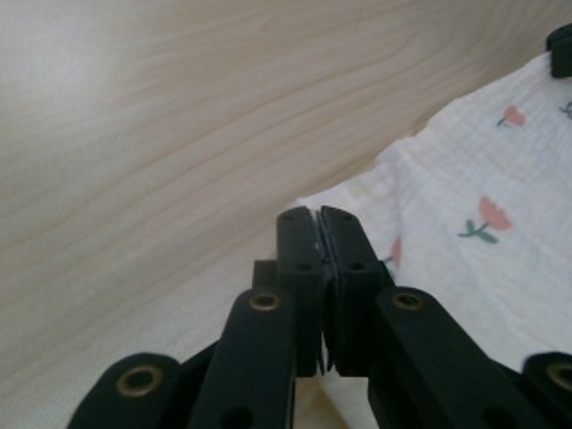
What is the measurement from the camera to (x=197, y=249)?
132 millimetres

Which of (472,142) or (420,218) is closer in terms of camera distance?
(420,218)

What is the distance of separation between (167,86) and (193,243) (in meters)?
0.08

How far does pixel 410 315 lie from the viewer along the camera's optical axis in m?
0.07

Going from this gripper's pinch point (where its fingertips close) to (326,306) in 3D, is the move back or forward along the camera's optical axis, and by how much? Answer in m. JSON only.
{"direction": "back", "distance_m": 0.032}

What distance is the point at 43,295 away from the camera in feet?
0.36

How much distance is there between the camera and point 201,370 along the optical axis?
64mm

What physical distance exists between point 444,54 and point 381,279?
0.784ft

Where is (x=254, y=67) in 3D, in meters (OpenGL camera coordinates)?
(-0.016, 0.076, -0.200)

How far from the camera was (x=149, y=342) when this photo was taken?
0.11 meters

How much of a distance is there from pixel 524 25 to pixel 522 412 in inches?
15.11

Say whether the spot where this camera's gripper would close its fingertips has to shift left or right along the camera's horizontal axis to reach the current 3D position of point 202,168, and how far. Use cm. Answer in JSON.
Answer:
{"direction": "left", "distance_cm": 4.0}

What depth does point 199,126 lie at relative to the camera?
0.543ft

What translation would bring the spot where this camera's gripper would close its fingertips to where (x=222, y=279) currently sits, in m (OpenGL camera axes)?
(-0.028, -0.014, -0.014)

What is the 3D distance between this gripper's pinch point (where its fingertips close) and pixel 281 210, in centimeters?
3.9

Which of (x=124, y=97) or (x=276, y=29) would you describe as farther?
(x=276, y=29)

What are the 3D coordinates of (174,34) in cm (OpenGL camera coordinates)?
(-5.8, 9.3, -19.8)

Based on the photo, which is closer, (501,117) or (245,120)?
(245,120)

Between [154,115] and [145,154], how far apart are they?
23 millimetres

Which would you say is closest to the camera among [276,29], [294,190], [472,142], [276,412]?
[276,412]

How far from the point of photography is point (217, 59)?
195mm

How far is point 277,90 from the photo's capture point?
194mm

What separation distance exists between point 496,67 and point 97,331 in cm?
29.3

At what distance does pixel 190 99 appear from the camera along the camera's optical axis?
17.4cm

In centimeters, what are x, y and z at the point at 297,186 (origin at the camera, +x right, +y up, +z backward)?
(0.5, 1.1, -16.0)

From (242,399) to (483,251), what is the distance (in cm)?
14.6

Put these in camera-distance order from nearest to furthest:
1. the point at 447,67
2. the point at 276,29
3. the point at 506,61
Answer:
the point at 276,29 < the point at 447,67 < the point at 506,61
